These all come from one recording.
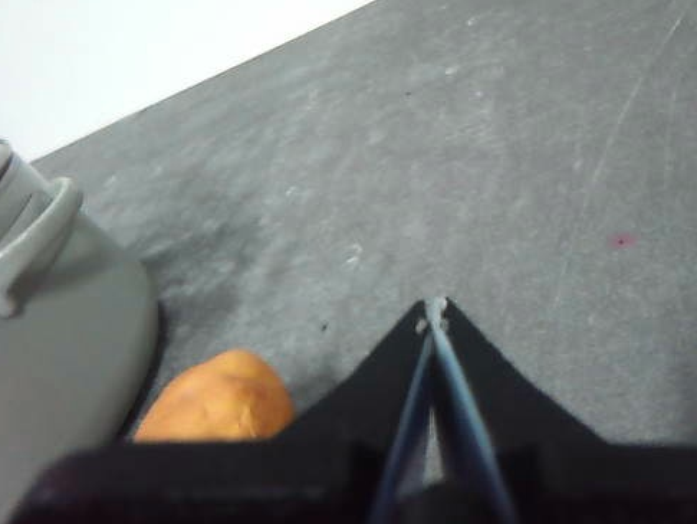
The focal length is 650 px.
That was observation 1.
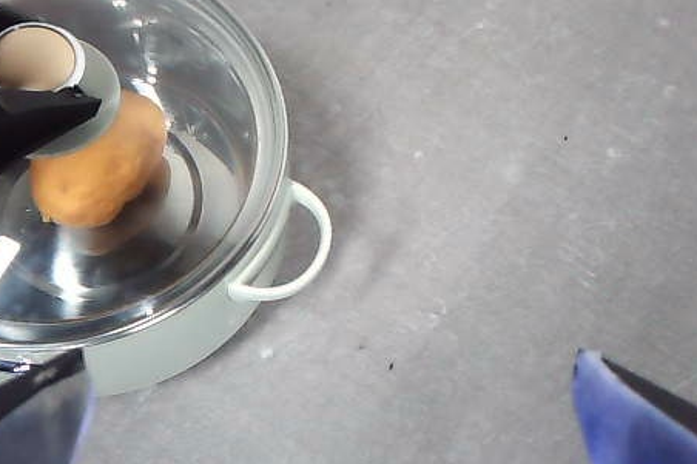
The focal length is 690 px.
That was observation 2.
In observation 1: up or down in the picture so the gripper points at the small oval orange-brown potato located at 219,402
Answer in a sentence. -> In the wrist camera image, pointing straight at the small oval orange-brown potato located at 219,402 requires the gripper to move down.
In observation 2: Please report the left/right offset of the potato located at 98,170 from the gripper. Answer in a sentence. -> The horizontal offset in the image from the tool tip to the potato located at 98,170 is 13.6 cm to the left.
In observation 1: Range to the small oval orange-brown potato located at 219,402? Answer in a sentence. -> Along the camera's viewing axis, the small oval orange-brown potato located at 219,402 is 22.6 cm out.
